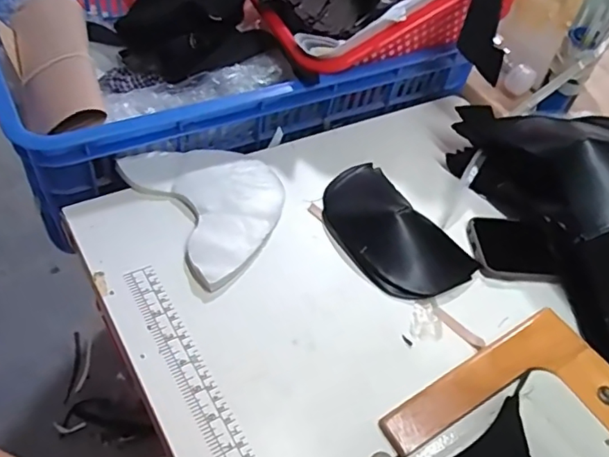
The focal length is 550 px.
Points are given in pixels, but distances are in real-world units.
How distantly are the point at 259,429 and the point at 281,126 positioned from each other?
36.5 cm

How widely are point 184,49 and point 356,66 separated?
19.9cm

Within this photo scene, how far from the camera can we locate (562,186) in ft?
1.776

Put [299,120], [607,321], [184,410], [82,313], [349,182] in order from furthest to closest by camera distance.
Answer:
[82,313] > [299,120] > [349,182] > [607,321] > [184,410]

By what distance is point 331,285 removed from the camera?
51.1 cm

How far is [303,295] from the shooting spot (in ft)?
1.627

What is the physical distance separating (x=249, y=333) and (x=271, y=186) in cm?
16.9

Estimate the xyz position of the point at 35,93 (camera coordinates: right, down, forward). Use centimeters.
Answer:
(-29.8, -15.0, 60.6)

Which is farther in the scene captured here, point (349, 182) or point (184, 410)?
point (349, 182)

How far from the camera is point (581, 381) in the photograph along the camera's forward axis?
0.445 m

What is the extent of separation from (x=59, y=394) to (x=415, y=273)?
913 millimetres

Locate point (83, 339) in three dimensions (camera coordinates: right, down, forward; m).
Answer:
(-0.485, 0.244, 1.201)

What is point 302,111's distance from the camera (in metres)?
0.643

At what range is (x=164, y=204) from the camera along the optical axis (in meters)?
0.533

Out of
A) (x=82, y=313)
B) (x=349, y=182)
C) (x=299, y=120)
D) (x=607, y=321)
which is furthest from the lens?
(x=82, y=313)

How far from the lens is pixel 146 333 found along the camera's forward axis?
44.6 cm

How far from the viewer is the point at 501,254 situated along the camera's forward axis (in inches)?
21.72

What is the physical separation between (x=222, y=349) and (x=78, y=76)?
13.77 inches

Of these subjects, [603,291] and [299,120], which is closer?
[603,291]

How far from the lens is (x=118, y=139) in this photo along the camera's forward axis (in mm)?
530

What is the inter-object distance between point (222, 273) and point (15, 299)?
983 mm

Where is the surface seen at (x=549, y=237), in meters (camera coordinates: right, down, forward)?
(0.249, 0.009, 0.557)

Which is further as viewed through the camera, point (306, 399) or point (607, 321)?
point (607, 321)
